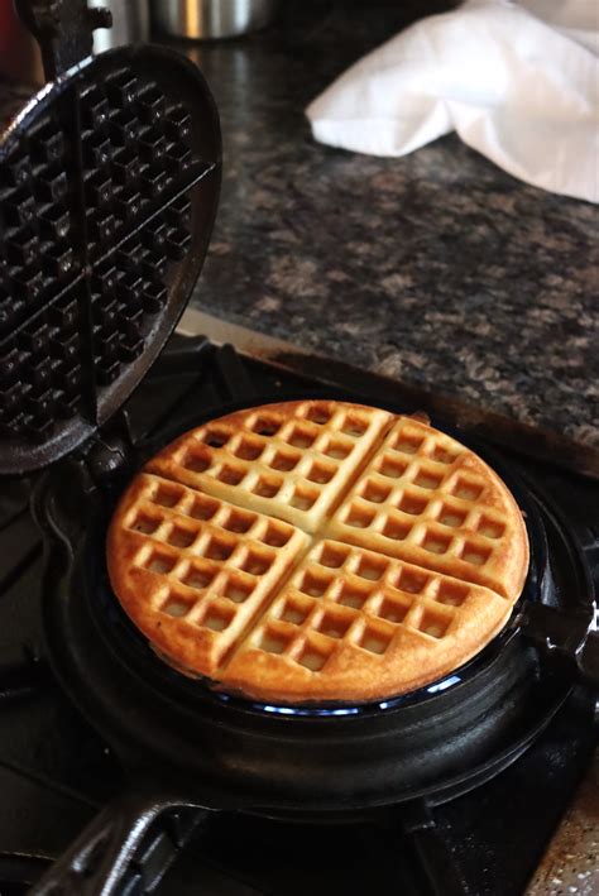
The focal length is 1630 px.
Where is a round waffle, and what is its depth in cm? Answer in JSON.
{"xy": [316, 552], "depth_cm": 68.5}
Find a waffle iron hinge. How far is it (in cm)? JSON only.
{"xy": [111, 453], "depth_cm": 70.9}
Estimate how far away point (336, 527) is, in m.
0.699
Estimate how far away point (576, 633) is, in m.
0.644
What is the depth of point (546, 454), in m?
0.801
